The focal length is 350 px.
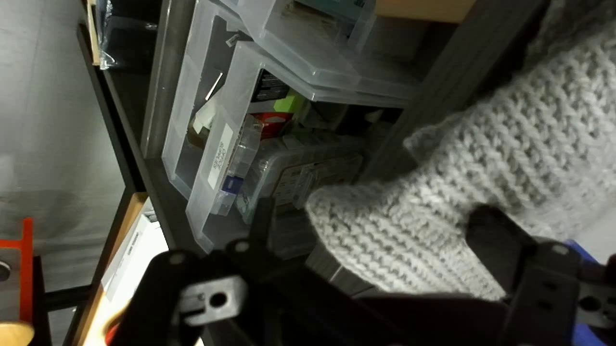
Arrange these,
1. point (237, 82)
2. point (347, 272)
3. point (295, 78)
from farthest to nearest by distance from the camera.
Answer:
point (237, 82) > point (295, 78) > point (347, 272)

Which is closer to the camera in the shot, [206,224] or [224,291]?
[224,291]

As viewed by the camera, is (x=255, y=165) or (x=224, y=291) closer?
(x=224, y=291)

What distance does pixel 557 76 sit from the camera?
0.123 meters

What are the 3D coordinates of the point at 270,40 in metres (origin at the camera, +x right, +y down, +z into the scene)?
(-0.034, -0.118, 0.313)

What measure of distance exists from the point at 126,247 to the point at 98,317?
1.291ft

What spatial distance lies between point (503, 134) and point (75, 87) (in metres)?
1.699

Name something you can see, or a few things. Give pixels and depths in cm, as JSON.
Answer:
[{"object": "light grey knitted cloth", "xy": [461, 168], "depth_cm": 14.1}]

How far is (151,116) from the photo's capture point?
52.9 cm

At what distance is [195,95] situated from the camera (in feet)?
1.523

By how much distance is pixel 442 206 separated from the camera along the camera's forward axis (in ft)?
0.493

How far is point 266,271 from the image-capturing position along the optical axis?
98 millimetres

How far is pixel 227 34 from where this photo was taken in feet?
1.444

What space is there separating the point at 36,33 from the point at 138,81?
0.862 meters

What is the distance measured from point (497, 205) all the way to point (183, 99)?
0.440 m

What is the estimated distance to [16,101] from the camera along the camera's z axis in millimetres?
1371

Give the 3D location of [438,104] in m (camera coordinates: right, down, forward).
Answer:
(0.061, -0.032, 0.167)

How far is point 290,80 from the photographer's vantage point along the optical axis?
0.320 meters
